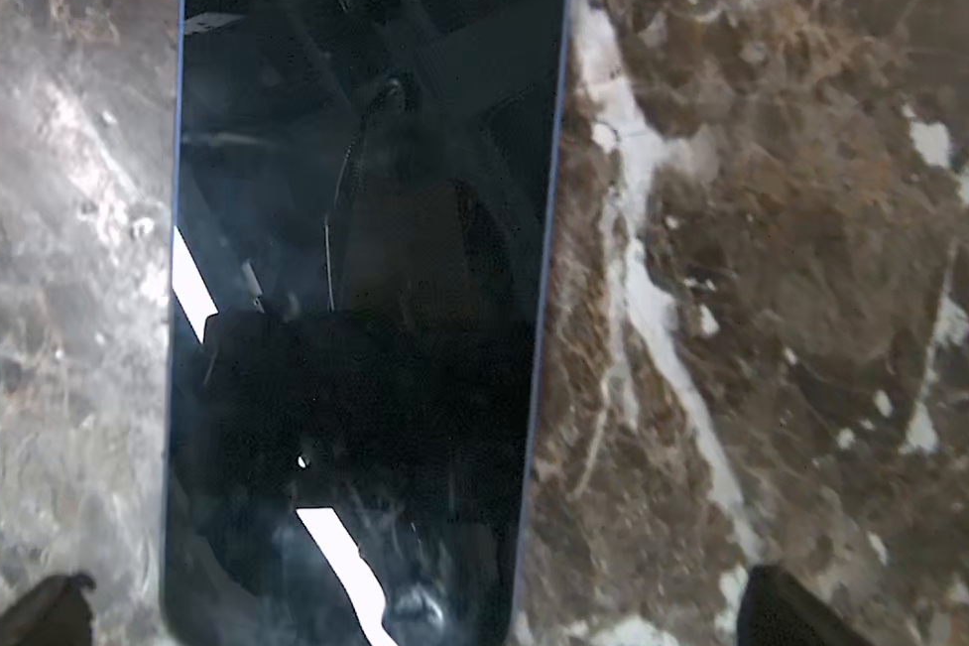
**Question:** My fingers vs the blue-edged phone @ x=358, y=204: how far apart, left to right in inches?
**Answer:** Left 0.4 inches

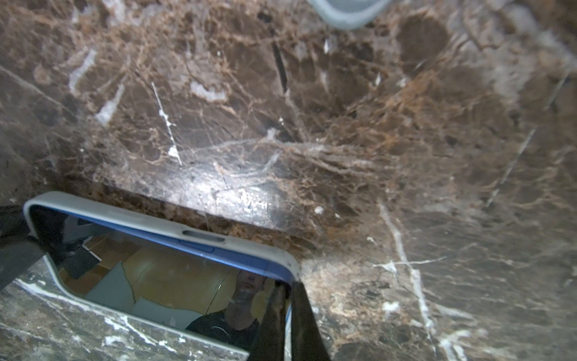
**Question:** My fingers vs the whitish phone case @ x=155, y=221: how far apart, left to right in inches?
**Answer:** Left 2.7 inches

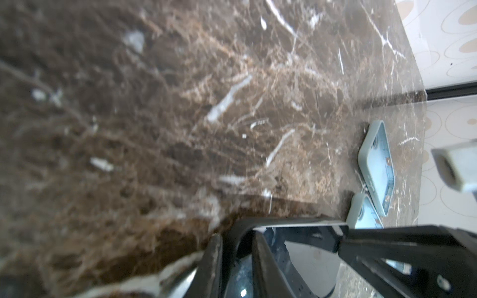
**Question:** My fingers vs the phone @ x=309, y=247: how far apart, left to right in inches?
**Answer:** Right 2.5 inches

